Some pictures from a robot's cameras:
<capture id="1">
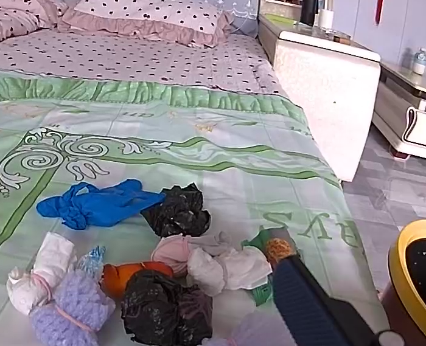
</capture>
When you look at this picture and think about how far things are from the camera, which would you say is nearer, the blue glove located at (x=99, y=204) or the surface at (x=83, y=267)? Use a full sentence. Comparing the blue glove located at (x=99, y=204) with the surface at (x=83, y=267), the nearer to the camera is the surface at (x=83, y=267).
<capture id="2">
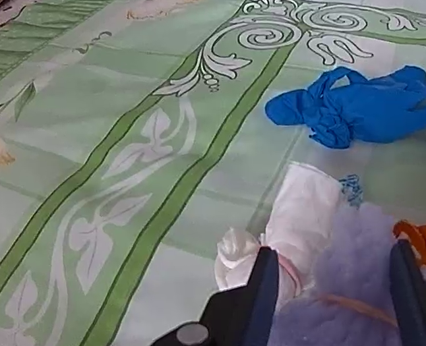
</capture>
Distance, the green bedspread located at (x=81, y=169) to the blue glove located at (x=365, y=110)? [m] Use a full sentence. The direct distance between the green bedspread located at (x=81, y=169) and the blue glove located at (x=365, y=110) works out to 0.212 m.
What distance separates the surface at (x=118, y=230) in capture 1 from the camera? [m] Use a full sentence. The camera is separated from the surface at (x=118, y=230) in capture 1 by 0.435 m.
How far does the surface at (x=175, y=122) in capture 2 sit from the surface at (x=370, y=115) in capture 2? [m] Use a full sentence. A straight line from the surface at (x=370, y=115) in capture 2 to the surface at (x=175, y=122) in capture 2 would be 0.153 m long.
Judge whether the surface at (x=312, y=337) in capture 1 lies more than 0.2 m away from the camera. no
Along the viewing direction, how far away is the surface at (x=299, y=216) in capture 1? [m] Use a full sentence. The surface at (x=299, y=216) in capture 1 has a depth from the camera of 0.508 m.
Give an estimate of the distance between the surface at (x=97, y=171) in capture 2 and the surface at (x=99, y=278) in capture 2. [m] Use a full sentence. The straight-line distance between the surface at (x=97, y=171) in capture 2 and the surface at (x=99, y=278) in capture 2 is 0.092 m.
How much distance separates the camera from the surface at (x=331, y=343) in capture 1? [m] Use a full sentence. Seen from the camera, the surface at (x=331, y=343) in capture 1 lies at a depth of 0.082 m.
